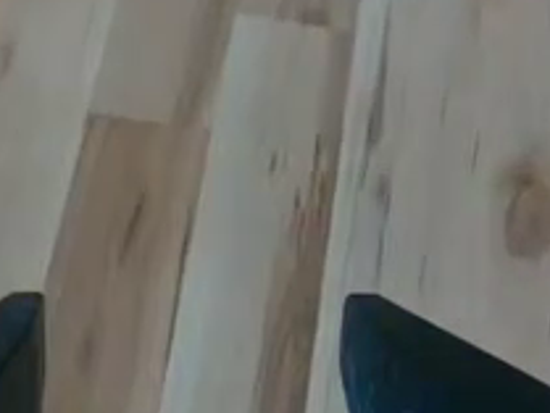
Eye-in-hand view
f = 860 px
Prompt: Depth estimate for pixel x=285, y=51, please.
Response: 30.6 centimetres.

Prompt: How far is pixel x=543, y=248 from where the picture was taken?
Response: 29.3 centimetres.

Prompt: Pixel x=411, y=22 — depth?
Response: 31.6 centimetres.

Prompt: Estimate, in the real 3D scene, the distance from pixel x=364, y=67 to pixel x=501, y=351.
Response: 10.5 centimetres.

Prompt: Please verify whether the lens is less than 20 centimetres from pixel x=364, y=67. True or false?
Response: False.

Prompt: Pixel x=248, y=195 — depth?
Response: 28.6 centimetres.

